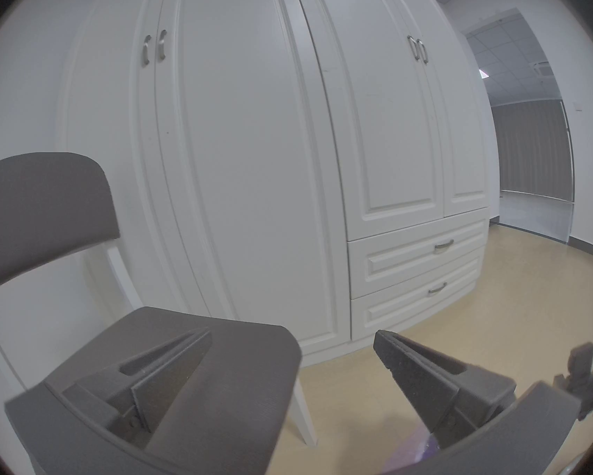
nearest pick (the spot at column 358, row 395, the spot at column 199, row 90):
The spot at column 199, row 90.
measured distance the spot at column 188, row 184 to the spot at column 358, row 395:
74.1 centimetres.
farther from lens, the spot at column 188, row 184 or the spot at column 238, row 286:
The spot at column 238, row 286.
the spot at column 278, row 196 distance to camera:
40.0 centimetres.
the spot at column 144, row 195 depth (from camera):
33.1 centimetres.
